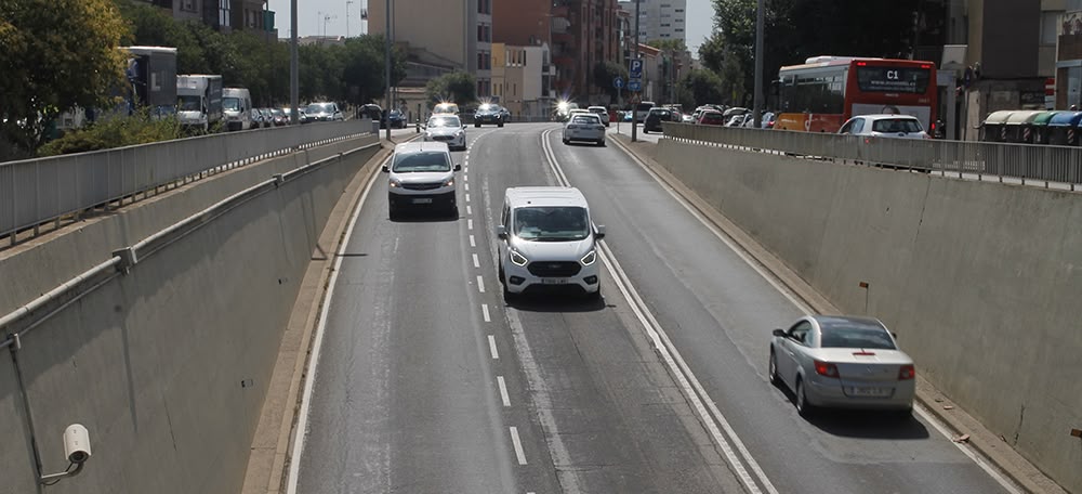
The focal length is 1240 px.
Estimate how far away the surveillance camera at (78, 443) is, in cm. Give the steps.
Opposite edges: (77, 423), (77, 463)
Physical size ≈ 31.5 cm
Apparent size = 463 - 423 = 40 px
Distance = focal length * physical size / apparent size = 1240 * 31.5 / 40 = 976.5 cm
